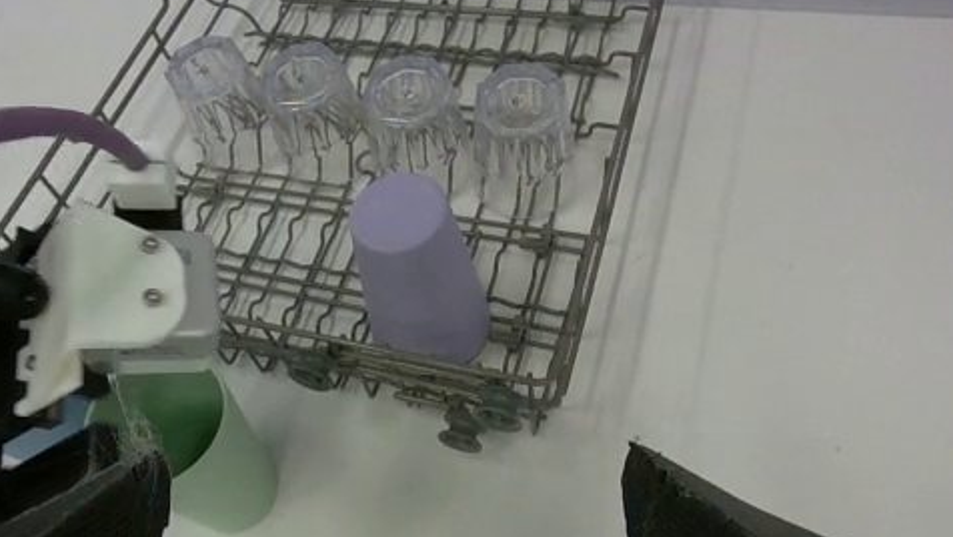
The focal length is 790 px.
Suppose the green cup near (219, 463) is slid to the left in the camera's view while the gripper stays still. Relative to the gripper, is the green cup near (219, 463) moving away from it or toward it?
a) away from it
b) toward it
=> a) away from it
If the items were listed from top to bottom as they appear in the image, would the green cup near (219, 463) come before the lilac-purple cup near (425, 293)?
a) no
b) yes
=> a) no
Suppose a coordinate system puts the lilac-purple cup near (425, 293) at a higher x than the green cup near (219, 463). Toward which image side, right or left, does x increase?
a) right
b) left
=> a) right
